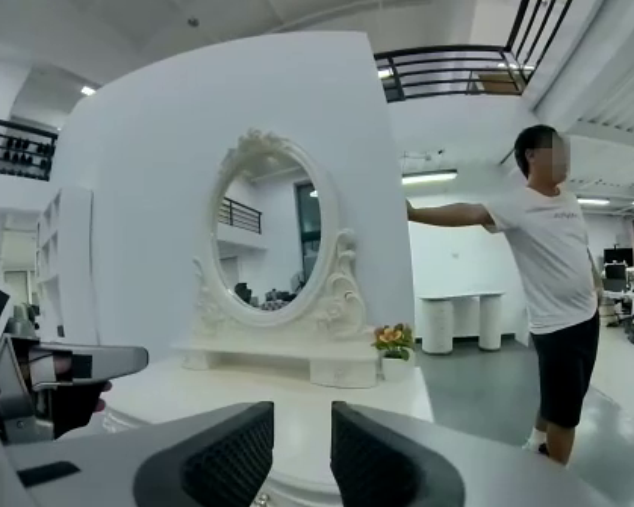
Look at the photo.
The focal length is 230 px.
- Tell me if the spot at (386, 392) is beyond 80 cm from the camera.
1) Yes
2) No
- 2
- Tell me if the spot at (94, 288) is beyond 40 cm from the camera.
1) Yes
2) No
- 1
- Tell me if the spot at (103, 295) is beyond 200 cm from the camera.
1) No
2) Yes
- 1
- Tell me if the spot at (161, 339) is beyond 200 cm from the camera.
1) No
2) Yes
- 1
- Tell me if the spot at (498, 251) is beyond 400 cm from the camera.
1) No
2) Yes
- 1
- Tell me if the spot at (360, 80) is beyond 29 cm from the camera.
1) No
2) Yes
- 2
